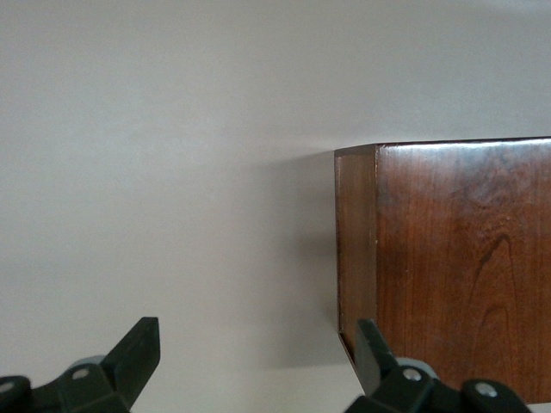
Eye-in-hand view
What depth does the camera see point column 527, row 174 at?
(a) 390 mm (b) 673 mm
(a) 390 mm
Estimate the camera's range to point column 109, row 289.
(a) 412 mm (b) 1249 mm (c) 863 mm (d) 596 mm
(d) 596 mm
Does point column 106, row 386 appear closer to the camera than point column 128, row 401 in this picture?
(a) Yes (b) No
(a) Yes
